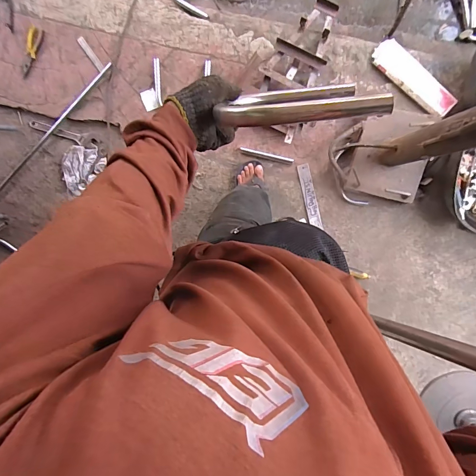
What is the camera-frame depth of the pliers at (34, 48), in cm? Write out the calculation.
Edges: (37, 27), (24, 78)
Actual size across the line of sight ≈ 20.1 cm
Apparent size = √((37 − 24)² + (78 − 27)²) = 53 px
Focal length ≈ 320 px
Distance = focal length × actual size ÷ apparent size = 320 × 20.1 ÷ 53 = 121.4 cm
